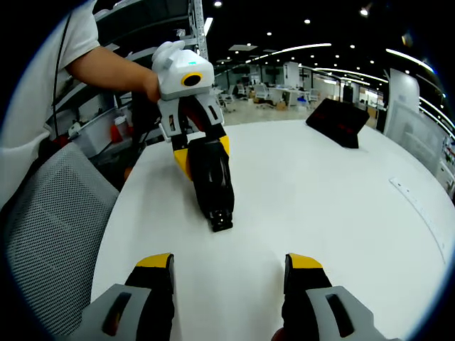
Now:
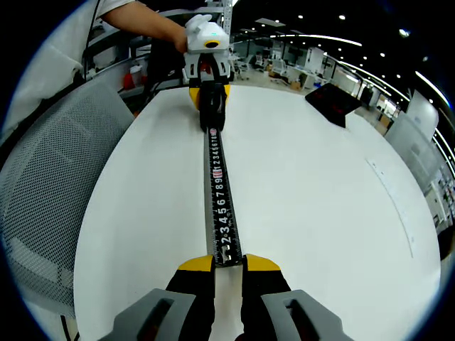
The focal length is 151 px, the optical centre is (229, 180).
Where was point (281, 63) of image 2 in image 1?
[262, 87]
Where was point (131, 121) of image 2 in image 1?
[115, 195]
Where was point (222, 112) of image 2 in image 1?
[224, 184]
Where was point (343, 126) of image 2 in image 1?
[356, 147]
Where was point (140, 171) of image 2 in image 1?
hidden
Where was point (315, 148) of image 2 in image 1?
[344, 194]
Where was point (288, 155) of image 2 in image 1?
[322, 222]
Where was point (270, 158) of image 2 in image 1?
[302, 236]
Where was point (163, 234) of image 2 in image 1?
out of view
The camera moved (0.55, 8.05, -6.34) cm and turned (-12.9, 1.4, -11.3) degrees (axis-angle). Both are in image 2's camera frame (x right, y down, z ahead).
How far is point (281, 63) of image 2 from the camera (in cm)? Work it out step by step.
In image 1: (262, 87)
Lens distortion: too large to triangulate
Depth by eye ≈ 331.3 cm
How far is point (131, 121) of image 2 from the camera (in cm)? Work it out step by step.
In image 1: (115, 195)
Lens distortion: too large to triangulate
Depth by eye ≈ 31.0 cm
